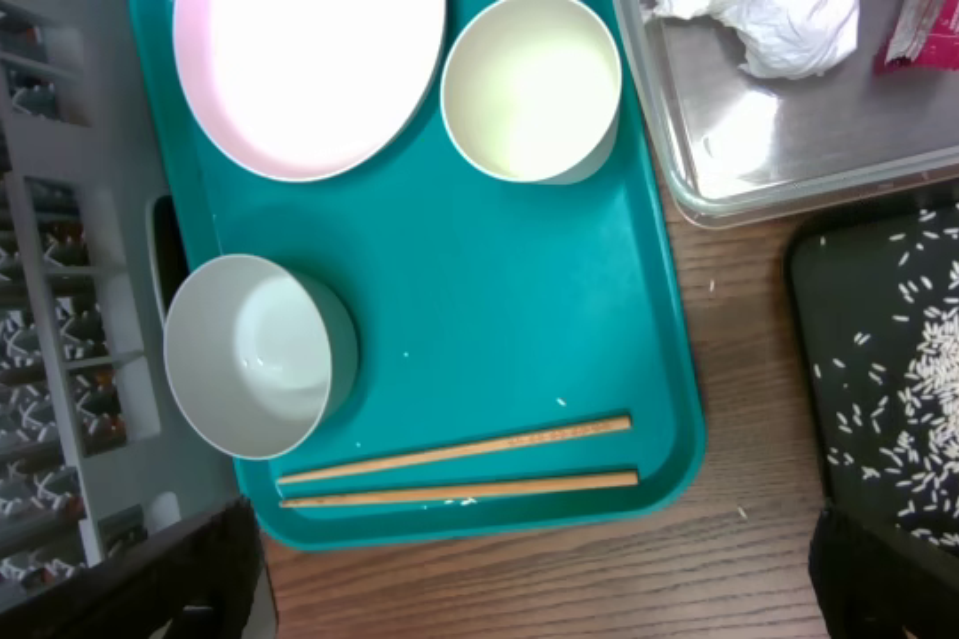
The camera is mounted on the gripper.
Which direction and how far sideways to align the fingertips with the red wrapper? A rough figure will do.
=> right by 16 cm
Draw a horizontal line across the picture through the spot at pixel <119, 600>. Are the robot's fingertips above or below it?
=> above
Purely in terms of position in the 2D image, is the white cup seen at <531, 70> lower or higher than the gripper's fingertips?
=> higher
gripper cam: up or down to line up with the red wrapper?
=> up
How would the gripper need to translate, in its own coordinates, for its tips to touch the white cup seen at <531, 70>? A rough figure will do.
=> left by 0 cm, then up by 7 cm, then forward by 19 cm
